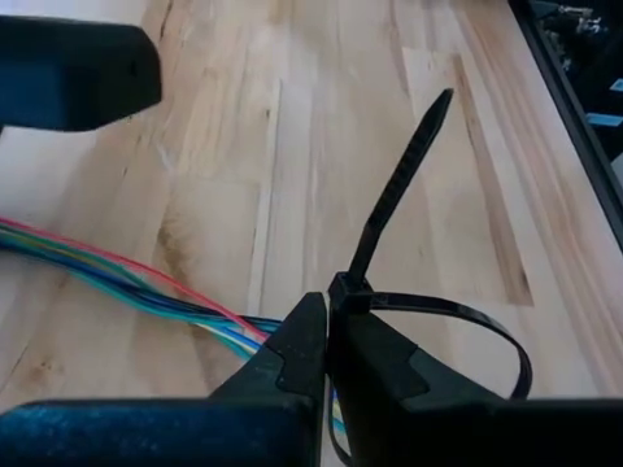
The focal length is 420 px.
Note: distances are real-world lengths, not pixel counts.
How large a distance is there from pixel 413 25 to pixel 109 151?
258mm

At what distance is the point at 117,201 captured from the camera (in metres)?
0.209

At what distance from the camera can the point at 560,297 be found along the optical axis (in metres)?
0.219

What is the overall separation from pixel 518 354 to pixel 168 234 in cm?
17.5

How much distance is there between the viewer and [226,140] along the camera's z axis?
24.5cm

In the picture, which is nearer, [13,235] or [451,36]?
[13,235]

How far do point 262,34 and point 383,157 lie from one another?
0.459ft

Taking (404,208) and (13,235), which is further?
(404,208)

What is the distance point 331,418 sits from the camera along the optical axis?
16.3 centimetres

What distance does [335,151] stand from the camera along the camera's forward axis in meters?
0.253

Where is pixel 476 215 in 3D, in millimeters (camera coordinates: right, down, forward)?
(93, -10, 241)

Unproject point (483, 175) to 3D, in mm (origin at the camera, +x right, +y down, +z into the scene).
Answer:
(104, -35, 260)

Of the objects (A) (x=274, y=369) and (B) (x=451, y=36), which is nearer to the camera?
(A) (x=274, y=369)

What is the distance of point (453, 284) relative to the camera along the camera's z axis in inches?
8.39

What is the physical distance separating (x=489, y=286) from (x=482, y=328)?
0.025 meters

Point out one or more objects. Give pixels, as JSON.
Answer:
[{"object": "black ziptie", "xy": [415, 304]}]

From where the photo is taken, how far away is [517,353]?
0.198 m

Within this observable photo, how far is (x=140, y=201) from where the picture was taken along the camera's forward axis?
0.212 m
